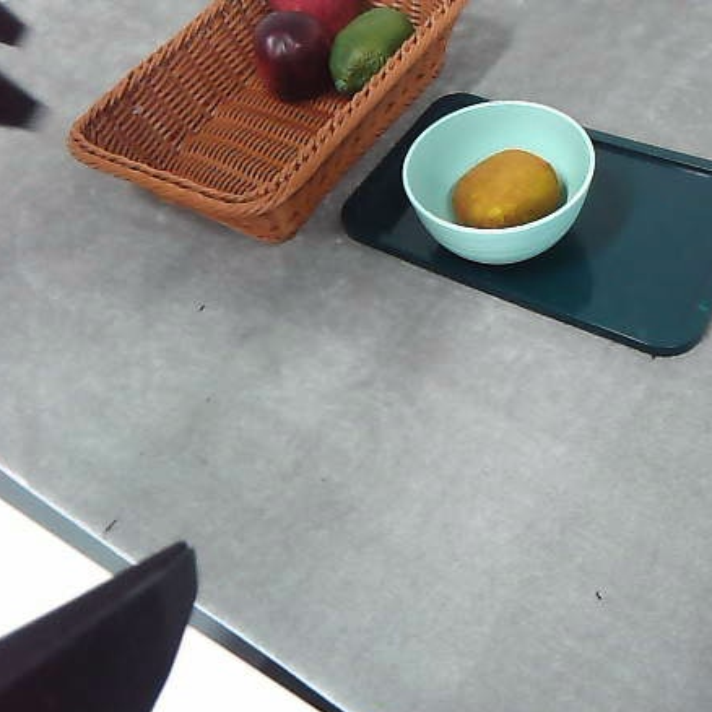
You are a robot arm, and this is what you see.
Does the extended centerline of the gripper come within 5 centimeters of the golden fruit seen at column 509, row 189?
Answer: Yes
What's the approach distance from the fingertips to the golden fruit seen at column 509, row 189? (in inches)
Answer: 14.7 inches.
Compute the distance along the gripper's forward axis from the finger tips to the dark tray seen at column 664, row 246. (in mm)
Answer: 376 millimeters along the approach axis.
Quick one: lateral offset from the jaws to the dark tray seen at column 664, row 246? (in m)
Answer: Approximately 0.130 meters to the right.
